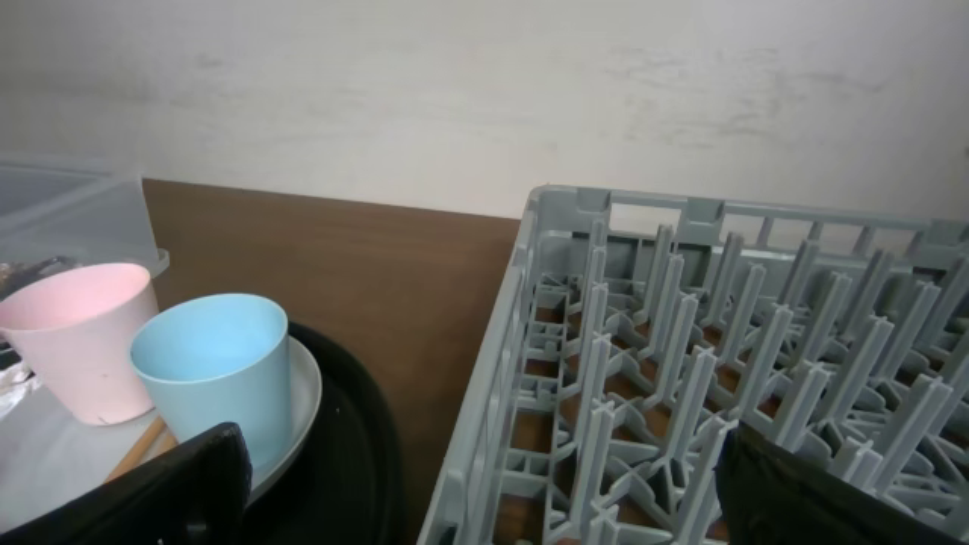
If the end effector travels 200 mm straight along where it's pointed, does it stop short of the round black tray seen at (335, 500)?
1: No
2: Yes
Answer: 1
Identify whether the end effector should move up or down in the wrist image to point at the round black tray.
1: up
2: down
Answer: 2
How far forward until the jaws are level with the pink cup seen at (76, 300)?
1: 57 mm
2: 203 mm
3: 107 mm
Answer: 2
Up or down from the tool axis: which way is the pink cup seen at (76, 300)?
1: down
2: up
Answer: 1
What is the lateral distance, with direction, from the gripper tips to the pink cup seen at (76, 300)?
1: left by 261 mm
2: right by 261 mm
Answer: 1
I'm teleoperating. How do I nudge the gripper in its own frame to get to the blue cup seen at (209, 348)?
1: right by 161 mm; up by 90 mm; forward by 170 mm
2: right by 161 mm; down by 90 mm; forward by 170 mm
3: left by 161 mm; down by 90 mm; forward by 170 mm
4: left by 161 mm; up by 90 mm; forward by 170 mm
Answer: 3
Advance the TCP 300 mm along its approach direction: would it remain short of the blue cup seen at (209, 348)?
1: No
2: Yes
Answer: 1
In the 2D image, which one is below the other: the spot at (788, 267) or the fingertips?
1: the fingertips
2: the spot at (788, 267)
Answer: 1
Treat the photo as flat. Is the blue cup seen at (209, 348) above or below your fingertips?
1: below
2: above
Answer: 2
